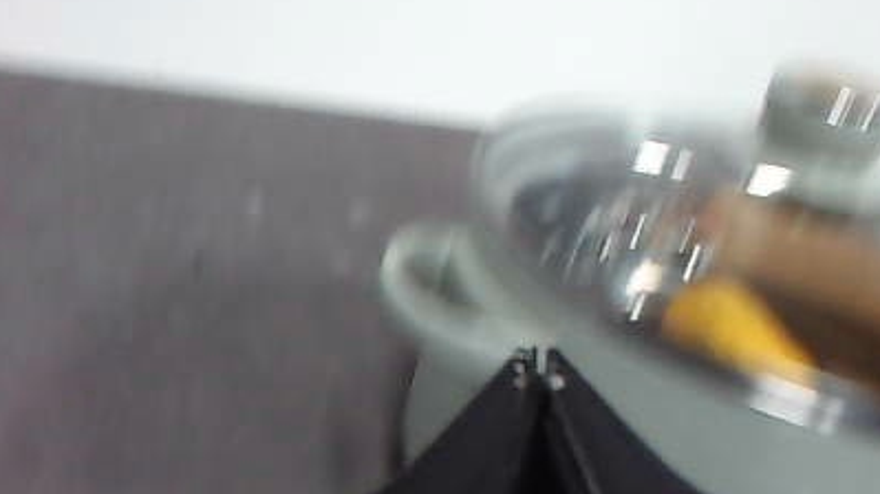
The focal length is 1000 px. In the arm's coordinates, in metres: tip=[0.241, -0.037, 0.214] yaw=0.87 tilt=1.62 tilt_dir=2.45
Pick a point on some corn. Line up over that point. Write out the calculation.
Corn: at (742, 325)
Spot straight below the gripper: below the picture
Offset right in the picture: about 0.101 m
Offset up in the picture: about 0.240 m
Picture right, in the arm's axes = (cos(yaw), sin(yaw)) = (cos(0.87), sin(0.87)) = (0.645, 0.764)
Picture up, in the arm's axes = (-sin(yaw), cos(yaw)) = (-0.764, 0.645)
Move = offset right * picture right + offset up * picture up = 0.101 * (0.645, 0.764) + 0.240 * (-0.764, 0.645) = (-0.118, 0.232) m
New position = tip + move = (0.241, -0.037) + (-0.118, 0.232) = (0.123, 0.195) m
Distance to move = sqrt((-0.118)^2 + 0.232^2) = 0.260 m
Lined up to begin with (within 0.02 m)? 0.260 >= 0.02, so no
